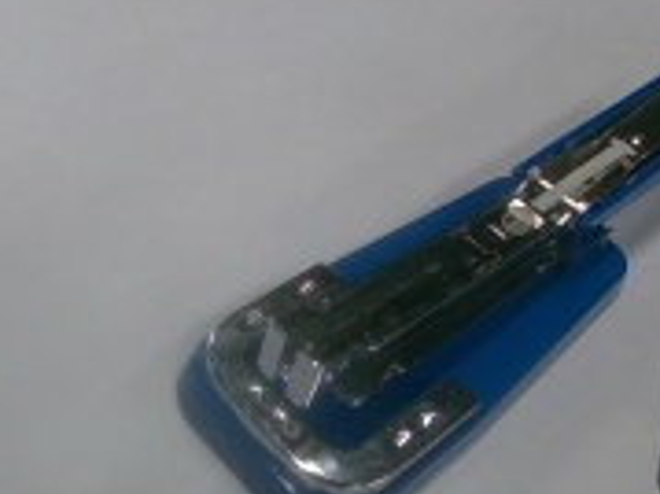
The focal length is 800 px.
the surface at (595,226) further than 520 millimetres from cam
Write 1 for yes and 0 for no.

0

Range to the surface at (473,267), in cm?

The surface at (473,267) sits about 20.1 centimetres away.

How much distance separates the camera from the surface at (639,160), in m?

0.242 metres, roughly.

